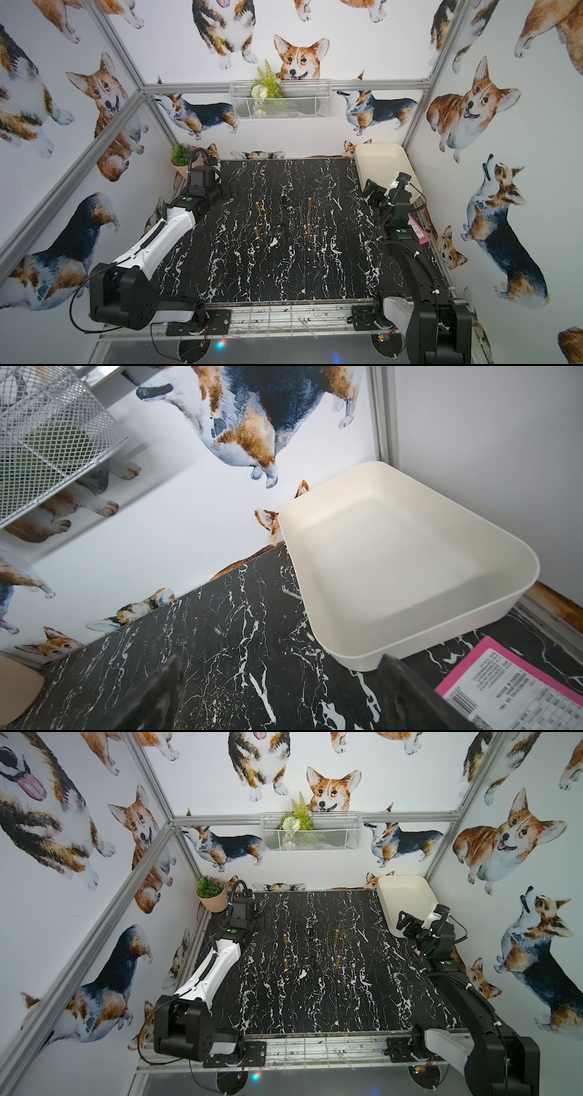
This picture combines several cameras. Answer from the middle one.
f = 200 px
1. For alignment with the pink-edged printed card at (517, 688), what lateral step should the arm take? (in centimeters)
Right by 23.9 cm
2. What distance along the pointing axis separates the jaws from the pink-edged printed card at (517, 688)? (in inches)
2.7 in
